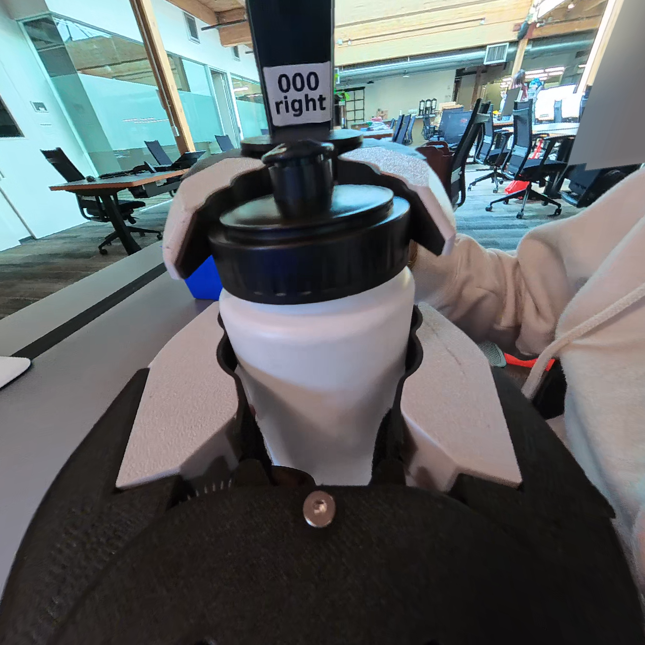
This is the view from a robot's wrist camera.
If I drew a straight line from the spot at pixel column 3, row 35 to the spot at pixel column 399, row 180, how long would it be? Answer in metres. Just the number. -> 6.36
Where along the depth axis is the spot at pixel column 399, row 180, counting from the camera? Answer in metres. Just the number. -> 0.09
Which of the spot at pixel column 3, row 35 and the spot at pixel column 177, row 204 is the camera farther from? -> spot at pixel column 3, row 35
Check whether the spot at pixel column 102, row 212 lies at a greater depth than the spot at pixel column 45, row 101. (Y/N) -> N
Tell me the distance between the camera and the spot at pixel column 550, row 94. Answer in metres. Just the number. -> 4.17
